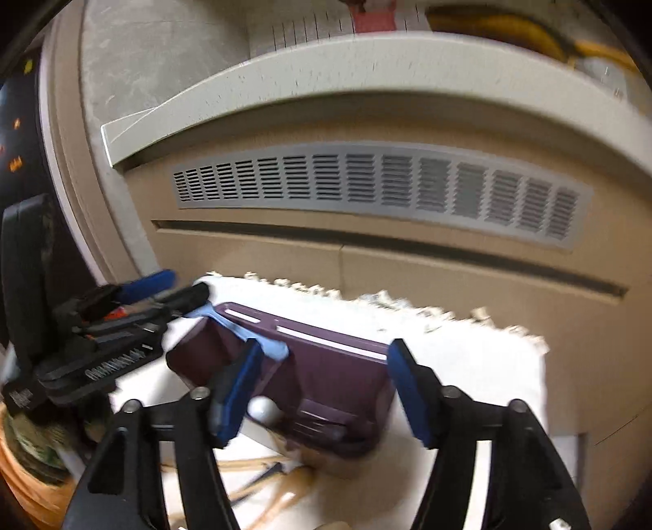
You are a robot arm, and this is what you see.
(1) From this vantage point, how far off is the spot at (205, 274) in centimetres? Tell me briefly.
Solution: The spot at (205, 274) sits about 48.4 centimetres away.
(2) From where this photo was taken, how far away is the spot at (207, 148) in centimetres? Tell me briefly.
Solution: It's roughly 29.1 centimetres from the lens.
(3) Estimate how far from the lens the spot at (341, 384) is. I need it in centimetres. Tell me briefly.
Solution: 20.4 centimetres from the camera.
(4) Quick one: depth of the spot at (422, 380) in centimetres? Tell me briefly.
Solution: 8.7 centimetres or so.
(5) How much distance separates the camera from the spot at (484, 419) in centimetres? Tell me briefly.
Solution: I'd estimate 6.4 centimetres.
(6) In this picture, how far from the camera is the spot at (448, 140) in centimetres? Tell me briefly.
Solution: The depth is 18.7 centimetres.
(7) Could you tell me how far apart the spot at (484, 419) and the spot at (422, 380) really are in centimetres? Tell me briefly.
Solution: They're about 3.0 centimetres apart.
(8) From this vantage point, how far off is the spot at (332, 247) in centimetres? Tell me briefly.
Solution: It's 32.4 centimetres away.
